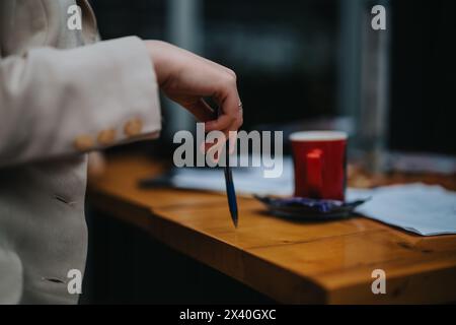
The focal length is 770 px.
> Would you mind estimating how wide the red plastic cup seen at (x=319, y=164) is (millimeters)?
About 88 mm.
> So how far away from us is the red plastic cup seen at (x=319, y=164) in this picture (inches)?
About 38.2 in.
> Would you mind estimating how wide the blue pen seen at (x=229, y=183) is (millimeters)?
About 10 mm.
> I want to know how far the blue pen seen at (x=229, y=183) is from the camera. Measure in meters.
About 0.895 m.
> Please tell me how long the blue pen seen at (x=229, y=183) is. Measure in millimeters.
About 141 mm.
